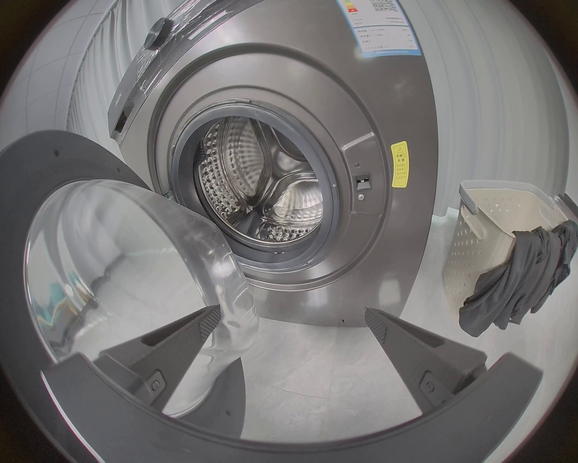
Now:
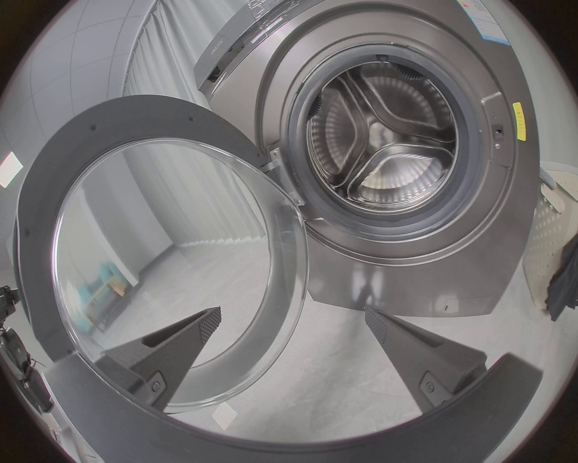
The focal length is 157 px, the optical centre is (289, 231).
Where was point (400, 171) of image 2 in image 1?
[306, 195]
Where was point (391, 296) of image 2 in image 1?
[292, 310]
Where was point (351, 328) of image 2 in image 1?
[268, 335]
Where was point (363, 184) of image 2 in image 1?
[277, 204]
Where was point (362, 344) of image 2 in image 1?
[276, 349]
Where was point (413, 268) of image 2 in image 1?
[298, 293]
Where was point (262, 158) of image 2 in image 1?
[160, 206]
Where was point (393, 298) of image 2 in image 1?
[294, 312]
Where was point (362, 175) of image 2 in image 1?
[272, 197]
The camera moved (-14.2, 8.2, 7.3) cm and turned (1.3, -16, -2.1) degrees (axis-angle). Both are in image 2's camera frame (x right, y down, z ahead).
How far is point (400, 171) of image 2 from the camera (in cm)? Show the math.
In image 1: (306, 195)
Lens distortion: too large to triangulate
Estimated depth: about 40.1 cm
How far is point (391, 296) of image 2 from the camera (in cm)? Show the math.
In image 1: (292, 310)
Lens distortion: too large to triangulate
Estimated depth: about 34.1 cm
